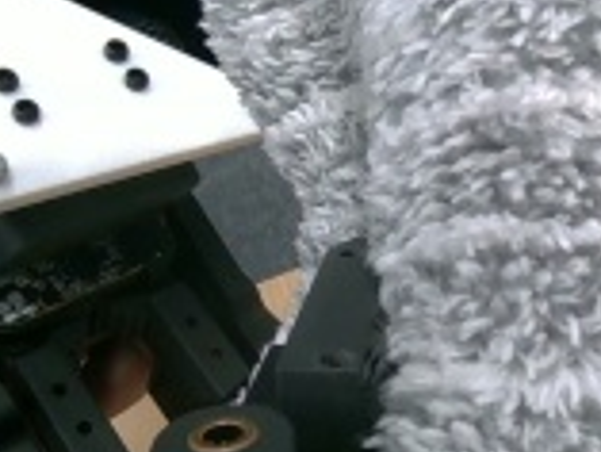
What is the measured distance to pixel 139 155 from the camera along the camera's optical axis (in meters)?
0.156

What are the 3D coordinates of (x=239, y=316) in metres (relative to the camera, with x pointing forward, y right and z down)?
(0.206, -0.014, 0.022)

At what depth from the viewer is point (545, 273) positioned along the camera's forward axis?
0.073 m

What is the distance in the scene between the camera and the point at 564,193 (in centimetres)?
7.3

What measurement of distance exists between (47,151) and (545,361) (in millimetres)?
104

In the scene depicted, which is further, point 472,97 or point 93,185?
point 93,185

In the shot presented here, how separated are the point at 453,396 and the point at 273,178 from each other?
1235 millimetres

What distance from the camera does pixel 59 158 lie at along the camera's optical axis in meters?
0.151

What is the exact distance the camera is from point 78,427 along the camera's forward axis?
0.184 metres

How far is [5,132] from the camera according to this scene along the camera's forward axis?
151 millimetres

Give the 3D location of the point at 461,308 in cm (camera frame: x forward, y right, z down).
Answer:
(7.6, 1.5, 0.8)

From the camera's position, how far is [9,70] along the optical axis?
155 mm

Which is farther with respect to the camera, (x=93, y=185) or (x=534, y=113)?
(x=93, y=185)

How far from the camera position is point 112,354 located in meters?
0.220

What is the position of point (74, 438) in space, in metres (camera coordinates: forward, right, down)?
(0.183, -0.045, 0.044)

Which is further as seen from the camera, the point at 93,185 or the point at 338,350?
the point at 93,185

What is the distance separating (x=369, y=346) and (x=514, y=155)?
0.074ft

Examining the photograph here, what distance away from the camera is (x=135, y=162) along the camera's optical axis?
156 mm

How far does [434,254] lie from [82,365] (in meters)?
0.151

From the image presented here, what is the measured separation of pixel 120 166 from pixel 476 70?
3.60 inches

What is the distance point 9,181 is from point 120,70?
1.18 inches
